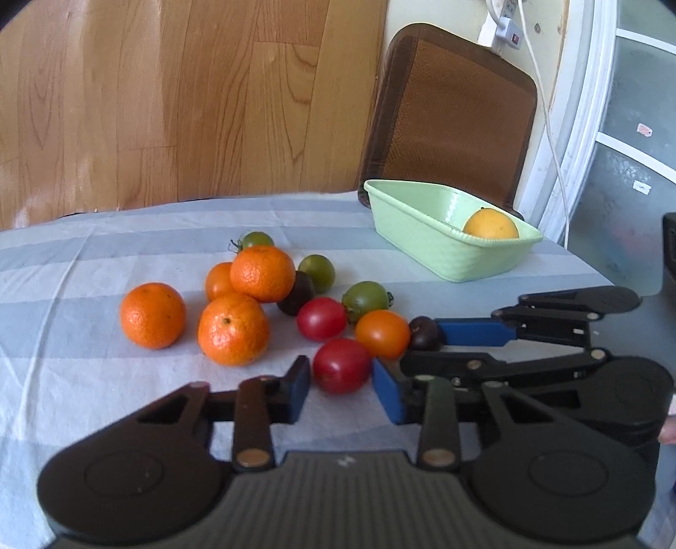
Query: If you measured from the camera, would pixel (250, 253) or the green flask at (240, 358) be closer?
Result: green flask not found
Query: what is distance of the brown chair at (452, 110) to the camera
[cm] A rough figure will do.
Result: 43
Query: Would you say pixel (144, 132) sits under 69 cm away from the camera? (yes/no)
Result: yes
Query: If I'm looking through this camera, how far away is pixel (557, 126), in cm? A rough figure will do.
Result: 51
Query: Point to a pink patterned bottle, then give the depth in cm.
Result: not in the image
